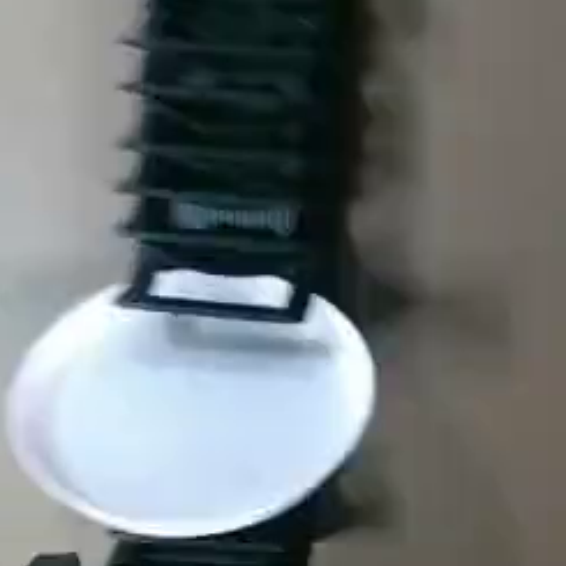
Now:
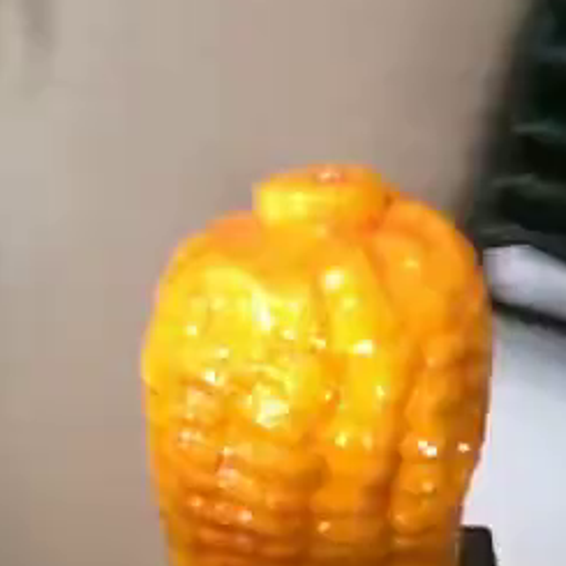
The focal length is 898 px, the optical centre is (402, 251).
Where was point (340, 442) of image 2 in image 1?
out of view
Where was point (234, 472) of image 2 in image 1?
out of view
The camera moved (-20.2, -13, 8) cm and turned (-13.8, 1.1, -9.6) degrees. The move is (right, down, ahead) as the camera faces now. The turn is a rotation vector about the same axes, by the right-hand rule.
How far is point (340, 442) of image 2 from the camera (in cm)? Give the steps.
Match in image 1: out of view, so can't triangulate
Depth by eye: about 11.4 cm
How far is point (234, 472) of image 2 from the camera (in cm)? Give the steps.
Match in image 1: out of view, so can't triangulate
Depth by eye: about 11.6 cm
